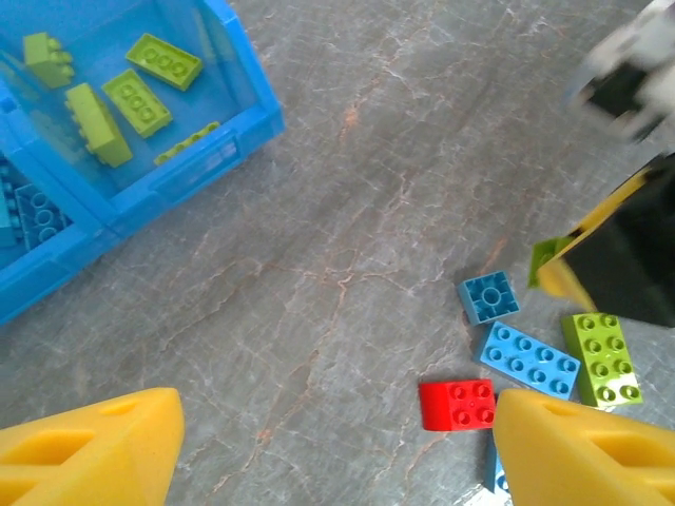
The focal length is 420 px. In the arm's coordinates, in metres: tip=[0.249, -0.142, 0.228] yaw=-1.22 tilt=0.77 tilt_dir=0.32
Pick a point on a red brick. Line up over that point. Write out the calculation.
Red brick: pixel (456, 405)
Spot straight below the gripper: (335, 395)
Offset right in the image ≈ 0.082 m
Offset up in the image ≈ -0.008 m
Image right, in the arm's axes = (cos(yaw), sin(yaw)) = (cos(-1.22), sin(-1.22)) = (0.344, -0.939)
Image up, in the arm's axes = (-sin(yaw), cos(yaw)) = (0.939, 0.344)
Move = offset right · image right + offset up · image up = 0.082 · (0.344, -0.939) + (-0.008) · (0.939, 0.344) = (0.021, -0.080) m
Target = tip + move = (0.249, -0.142) + (0.021, -0.080) = (0.270, -0.222) m
Distance to move = √(0.021² + (-0.080)²) = 0.083 m
Already lined up (within 0.02 m)? 0.083 ≥ 0.02, so no
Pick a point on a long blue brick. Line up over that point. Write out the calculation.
Long blue brick: pixel (529, 362)
Spot straight below the gripper: (335, 395)
Offset right in the image ≈ 0.137 m
Offset up in the image ≈ 0.020 m
Image right, in the arm's axes = (cos(yaw), sin(yaw)) = (cos(-1.22), sin(-1.22)) = (0.344, -0.939)
Image up, in the arm's axes = (-sin(yaw), cos(yaw)) = (0.939, 0.344)
Move = offset right · image right + offset up · image up = 0.137 · (0.344, -0.939) + 0.020 · (0.939, 0.344) = (0.066, -0.122) m
Target = tip + move = (0.249, -0.142) + (0.066, -0.122) = (0.315, -0.264) m
Distance to move = √(0.066² + (-0.122)²) = 0.139 m
Already lined up (within 0.02 m)? 0.139 ≥ 0.02, so no
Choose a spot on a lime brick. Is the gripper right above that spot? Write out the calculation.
Lime brick: pixel (602, 358)
Spot straight below the gripper: (335, 395)
Offset right in the image ≈ 0.189 m
Offset up in the image ≈ 0.021 m
Image right, in the arm's axes = (cos(yaw), sin(yaw)) = (cos(-1.22), sin(-1.22)) = (0.344, -0.939)
Image up, in the arm's axes = (-sin(yaw), cos(yaw)) = (0.939, 0.344)
Move = offset right · image right + offset up · image up = 0.189 · (0.344, -0.939) + 0.021 · (0.939, 0.344) = (0.085, -0.170) m
Target = tip + move = (0.249, -0.142) + (0.085, -0.170) = (0.334, -0.312) m
Distance to move = √(0.085² + (-0.170)²) = 0.190 m
Lined up (within 0.02 m)? 0.190 ≥ 0.02, so no
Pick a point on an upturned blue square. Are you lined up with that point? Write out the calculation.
Upturned blue square: pixel (489, 296)
Spot straight below the gripper: (335, 395)
Offset right in the image ≈ 0.116 m
Offset up in the image ≈ 0.067 m
Image right, in the arm's axes = (cos(yaw), sin(yaw)) = (cos(-1.22), sin(-1.22)) = (0.344, -0.939)
Image up, in the arm's axes = (-sin(yaw), cos(yaw)) = (0.939, 0.344)
Move = offset right · image right + offset up · image up = 0.116 · (0.344, -0.939) + 0.067 · (0.939, 0.344) = (0.103, -0.086) m
Target = tip + move = (0.249, -0.142) + (0.103, -0.086) = (0.352, -0.228) m
Distance to move = √(0.103² + (-0.086)²) = 0.134 m
Lined up (within 0.02 m)? 0.134 ≥ 0.02, so no
